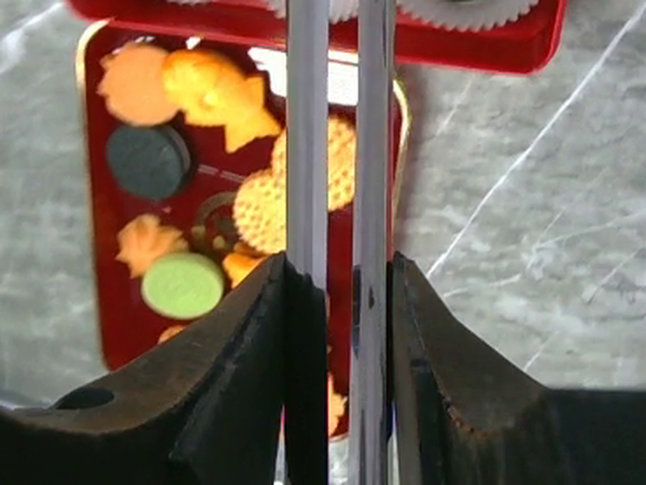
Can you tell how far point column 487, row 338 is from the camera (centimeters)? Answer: about 38.4 centimeters
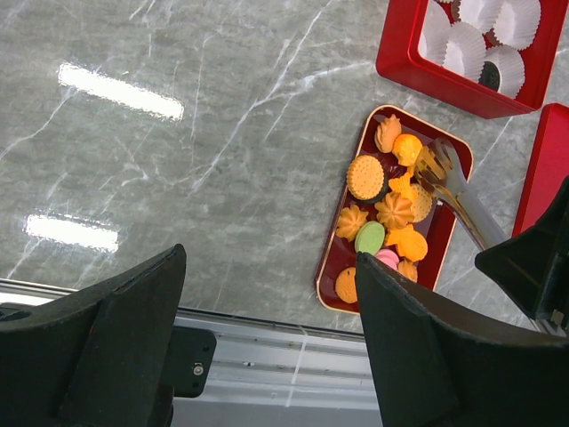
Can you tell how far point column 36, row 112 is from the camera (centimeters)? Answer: about 29.1 centimeters
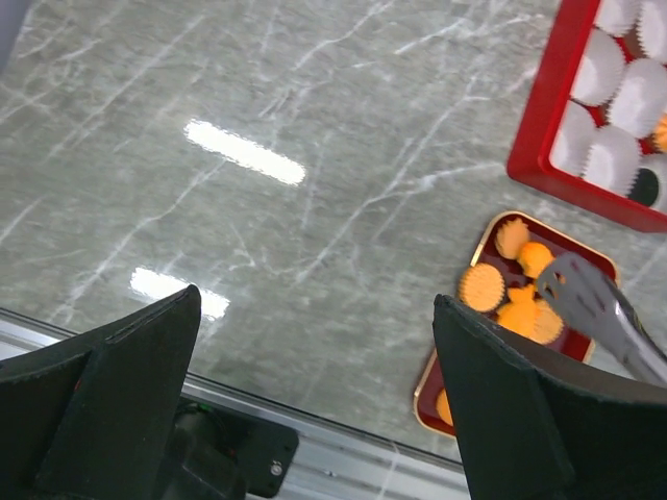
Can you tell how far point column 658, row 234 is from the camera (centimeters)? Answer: about 46.5 centimeters
